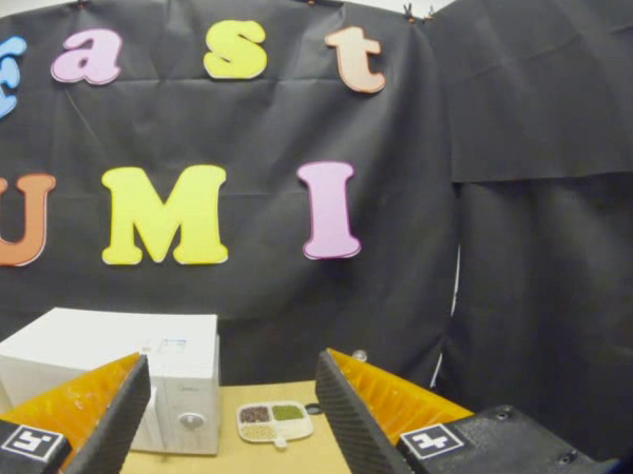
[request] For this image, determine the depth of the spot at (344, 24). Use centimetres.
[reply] Around 98.1 centimetres
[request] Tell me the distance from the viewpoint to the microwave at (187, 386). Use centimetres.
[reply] Around 46.0 centimetres
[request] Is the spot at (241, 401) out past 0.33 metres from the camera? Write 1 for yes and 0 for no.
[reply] 1
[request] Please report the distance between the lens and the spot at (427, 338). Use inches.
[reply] Around 44.9 inches
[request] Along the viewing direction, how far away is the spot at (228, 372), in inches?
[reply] Around 36.6 inches
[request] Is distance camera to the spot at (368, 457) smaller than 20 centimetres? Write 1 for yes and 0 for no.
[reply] 1
